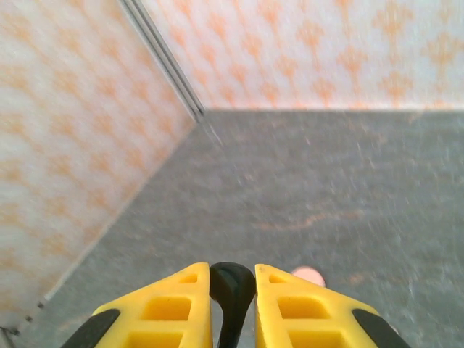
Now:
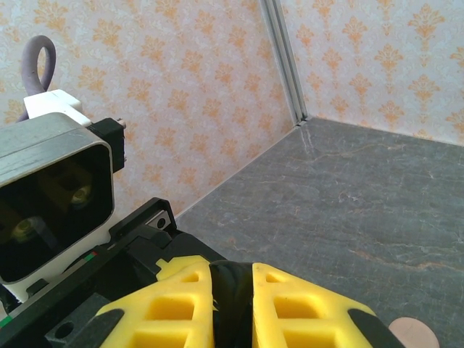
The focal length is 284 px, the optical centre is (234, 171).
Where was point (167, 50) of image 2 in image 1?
[31, 75]
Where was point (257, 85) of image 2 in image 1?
[145, 92]
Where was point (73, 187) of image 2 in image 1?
moved
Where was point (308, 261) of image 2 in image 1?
[220, 246]
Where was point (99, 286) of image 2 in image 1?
moved
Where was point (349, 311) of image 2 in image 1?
on the gripper
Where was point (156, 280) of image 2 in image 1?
moved
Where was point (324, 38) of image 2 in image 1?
[194, 35]
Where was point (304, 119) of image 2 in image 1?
[201, 114]
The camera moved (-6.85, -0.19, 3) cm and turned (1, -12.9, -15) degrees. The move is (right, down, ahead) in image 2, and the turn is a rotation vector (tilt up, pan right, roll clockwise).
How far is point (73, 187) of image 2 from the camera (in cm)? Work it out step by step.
Same point in image 1: it moved, so can't triangulate
Depth by eye ≈ 9.1 cm
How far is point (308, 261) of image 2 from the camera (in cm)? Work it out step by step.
Same point in image 1: (220, 246)
Lens distortion: small
Without the rotation = (220, 246) rotated by (-1, 12.9, 15) degrees = (264, 254)
Disparity in x = 264 - 308 = -44 px
Pixels from centre = 264 - 234 = 30 px
Depth = (focal length × move right - pixels from centre × move ahead) / disparity = (284 × (-6.85) - 30 × 3) / (-44) = (-1945.4 - 90) / (-44) = -2035.4 / (-44) = 46.3 cm
